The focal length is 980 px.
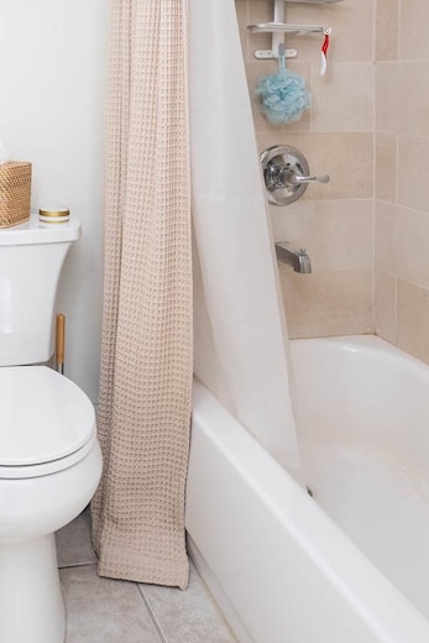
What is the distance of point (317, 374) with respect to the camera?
115 inches

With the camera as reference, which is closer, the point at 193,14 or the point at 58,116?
the point at 193,14

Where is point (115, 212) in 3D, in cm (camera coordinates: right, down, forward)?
(-26, -29, 258)

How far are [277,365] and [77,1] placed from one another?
120 centimetres

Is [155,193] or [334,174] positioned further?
[334,174]

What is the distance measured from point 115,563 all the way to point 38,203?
1.01m

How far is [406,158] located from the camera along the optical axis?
9.18 ft

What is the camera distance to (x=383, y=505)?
2598mm

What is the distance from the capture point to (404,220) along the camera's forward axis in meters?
2.83

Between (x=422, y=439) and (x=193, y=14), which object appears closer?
(x=193, y=14)

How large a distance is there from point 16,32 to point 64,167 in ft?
1.31

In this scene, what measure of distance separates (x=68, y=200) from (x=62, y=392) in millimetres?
719

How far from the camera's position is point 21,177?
263 cm

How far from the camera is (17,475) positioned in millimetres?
2006

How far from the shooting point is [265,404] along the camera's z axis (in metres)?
2.38

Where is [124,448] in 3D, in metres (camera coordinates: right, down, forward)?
(-0.23, 0.32, 2.55)

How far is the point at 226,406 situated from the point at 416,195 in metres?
0.82

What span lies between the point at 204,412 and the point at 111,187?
2.09ft

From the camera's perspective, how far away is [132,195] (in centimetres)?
243

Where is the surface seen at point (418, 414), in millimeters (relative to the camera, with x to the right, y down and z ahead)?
(558, 254, 2705)

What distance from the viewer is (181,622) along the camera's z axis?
7.77 feet
